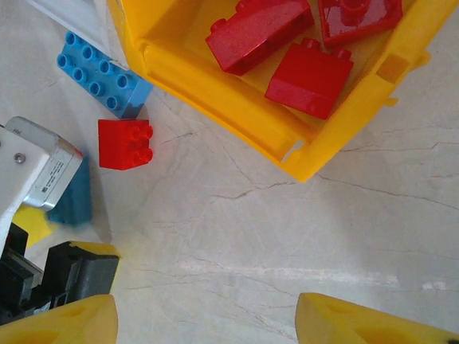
On the screen, which way vertically is the small red brick at (126, 143) from the long light-blue brick at (104, 76)? Up or down?
down

Which side of the image would the small red brick at (126, 143) move toward on its way to the yellow-orange bin at (212, 91), the left or the right?
right

Name the horizontal direction in the image that the long light-blue brick at (104, 76) should be moved to align with the gripper.
right

If the robot picked up the small red brick at (126, 143) and carried it over to the yellow-orange bin at (212, 91), would it move up or down in the image?
up

